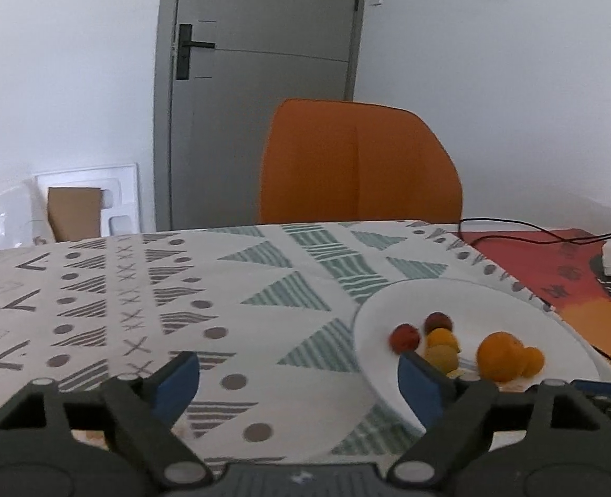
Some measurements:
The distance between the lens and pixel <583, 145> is 72 cm.
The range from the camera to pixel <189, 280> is 36 cm.
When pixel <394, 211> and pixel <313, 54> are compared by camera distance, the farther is pixel <313, 54>.
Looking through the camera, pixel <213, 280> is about 37 cm away.
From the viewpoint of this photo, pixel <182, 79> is 141 cm away.
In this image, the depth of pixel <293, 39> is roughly 150 cm.
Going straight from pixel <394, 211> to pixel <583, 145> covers 50 cm.
